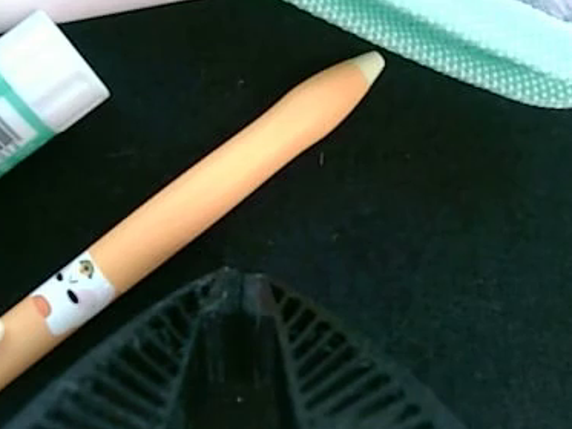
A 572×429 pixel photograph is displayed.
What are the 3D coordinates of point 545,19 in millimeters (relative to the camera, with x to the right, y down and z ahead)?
(45, -34, 120)

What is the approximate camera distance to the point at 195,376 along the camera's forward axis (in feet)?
0.367

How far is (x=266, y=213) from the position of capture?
14.6 cm

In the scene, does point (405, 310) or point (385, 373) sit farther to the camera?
point (405, 310)

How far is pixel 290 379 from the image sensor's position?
0.104 m

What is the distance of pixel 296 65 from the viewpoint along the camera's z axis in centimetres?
15.0

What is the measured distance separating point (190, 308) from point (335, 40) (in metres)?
0.068

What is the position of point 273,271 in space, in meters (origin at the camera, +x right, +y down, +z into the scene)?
(-0.003, 0.012, 0.146)

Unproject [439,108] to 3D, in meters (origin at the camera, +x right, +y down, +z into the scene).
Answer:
(0.034, -0.024, 0.152)

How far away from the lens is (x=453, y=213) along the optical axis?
14.9cm

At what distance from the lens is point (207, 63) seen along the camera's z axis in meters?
0.148

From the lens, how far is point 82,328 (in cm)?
14.2

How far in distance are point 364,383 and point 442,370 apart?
5.0cm

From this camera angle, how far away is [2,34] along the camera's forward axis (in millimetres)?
140

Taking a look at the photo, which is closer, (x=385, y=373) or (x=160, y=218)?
(x=385, y=373)

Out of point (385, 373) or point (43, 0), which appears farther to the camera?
point (43, 0)

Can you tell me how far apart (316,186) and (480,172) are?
0.036 meters

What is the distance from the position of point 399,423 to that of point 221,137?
0.075 meters

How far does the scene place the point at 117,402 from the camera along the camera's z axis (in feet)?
0.321

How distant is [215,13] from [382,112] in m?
0.042

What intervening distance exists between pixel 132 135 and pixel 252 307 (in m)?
0.048
